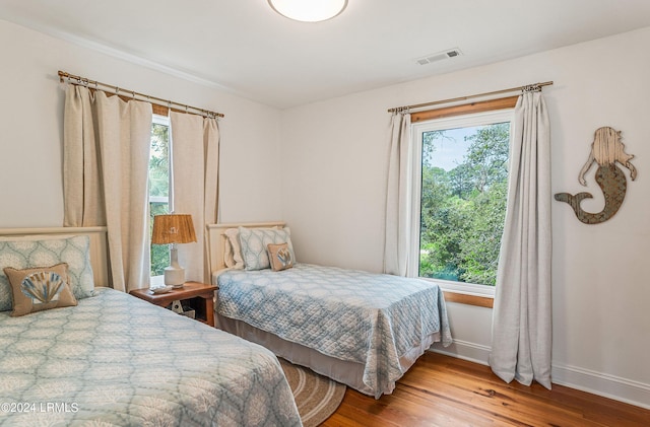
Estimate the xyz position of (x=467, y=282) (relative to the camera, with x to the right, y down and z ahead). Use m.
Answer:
(1.27, 0.61, 2.92)

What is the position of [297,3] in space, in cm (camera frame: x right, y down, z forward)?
(-15, -115, 181)

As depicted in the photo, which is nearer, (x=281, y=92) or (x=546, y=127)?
(x=546, y=127)

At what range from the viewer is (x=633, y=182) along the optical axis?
2.20 m

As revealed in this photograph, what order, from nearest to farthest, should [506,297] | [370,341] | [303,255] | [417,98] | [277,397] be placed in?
[277,397], [370,341], [506,297], [417,98], [303,255]

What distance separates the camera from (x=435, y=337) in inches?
109

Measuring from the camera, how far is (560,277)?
2.44 metres

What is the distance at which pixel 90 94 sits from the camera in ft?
8.07

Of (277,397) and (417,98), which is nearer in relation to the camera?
(277,397)

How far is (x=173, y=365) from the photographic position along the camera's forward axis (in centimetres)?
122

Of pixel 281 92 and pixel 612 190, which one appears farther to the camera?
pixel 281 92

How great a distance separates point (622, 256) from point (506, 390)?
1.22m

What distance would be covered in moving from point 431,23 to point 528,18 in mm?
591

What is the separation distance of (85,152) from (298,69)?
178cm

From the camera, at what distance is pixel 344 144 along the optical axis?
3559 mm

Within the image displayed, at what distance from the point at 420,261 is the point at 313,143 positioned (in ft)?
5.82

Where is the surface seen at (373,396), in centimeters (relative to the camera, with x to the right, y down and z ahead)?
(32, 123, 221)

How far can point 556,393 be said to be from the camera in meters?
2.31

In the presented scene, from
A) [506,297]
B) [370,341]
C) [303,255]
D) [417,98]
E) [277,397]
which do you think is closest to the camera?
[277,397]

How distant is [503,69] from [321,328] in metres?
2.48

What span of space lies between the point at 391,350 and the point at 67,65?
2.98 meters

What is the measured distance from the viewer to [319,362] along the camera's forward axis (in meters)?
2.45

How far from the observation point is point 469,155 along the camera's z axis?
115 inches
